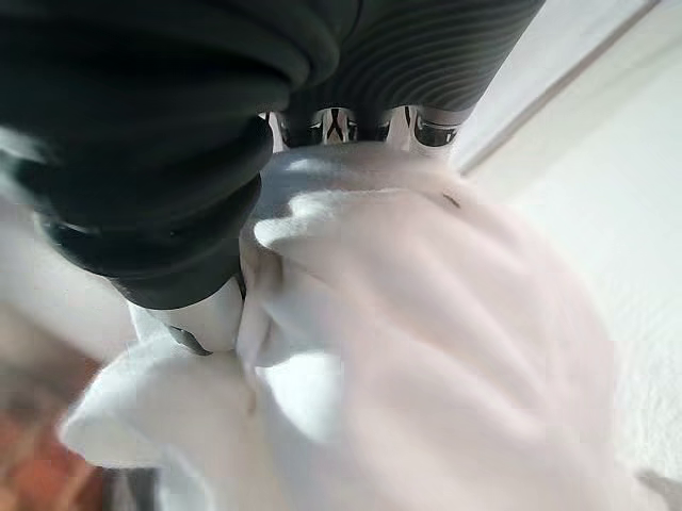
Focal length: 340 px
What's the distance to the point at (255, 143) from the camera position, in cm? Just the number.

6.1

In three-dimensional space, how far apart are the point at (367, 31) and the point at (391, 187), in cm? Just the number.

4.1

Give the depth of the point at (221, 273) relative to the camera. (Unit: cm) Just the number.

7.3

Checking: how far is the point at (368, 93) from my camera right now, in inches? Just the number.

3.3

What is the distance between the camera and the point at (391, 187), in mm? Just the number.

96

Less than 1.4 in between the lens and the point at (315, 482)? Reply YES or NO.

NO

